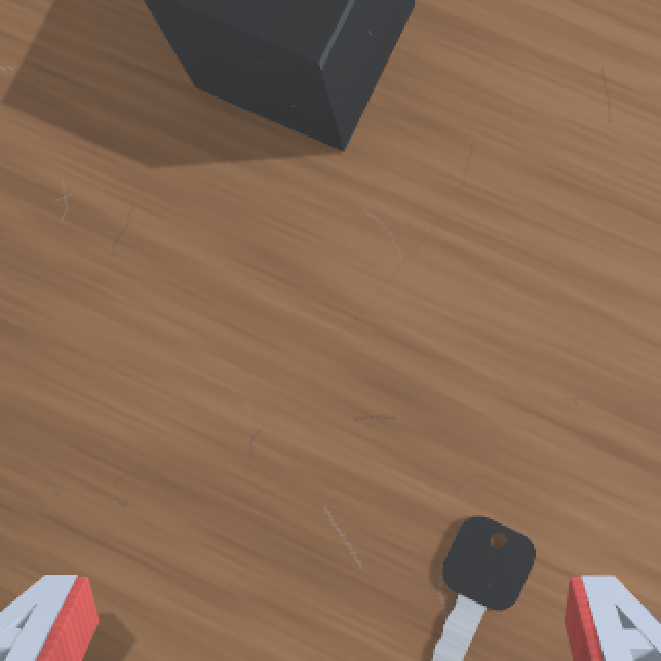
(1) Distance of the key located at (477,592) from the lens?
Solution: Around 18.4 centimeters
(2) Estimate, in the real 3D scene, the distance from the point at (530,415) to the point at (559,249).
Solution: Around 4.1 centimeters
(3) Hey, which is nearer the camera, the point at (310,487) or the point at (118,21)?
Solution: The point at (310,487)
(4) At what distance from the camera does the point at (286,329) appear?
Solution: Around 20.6 centimeters
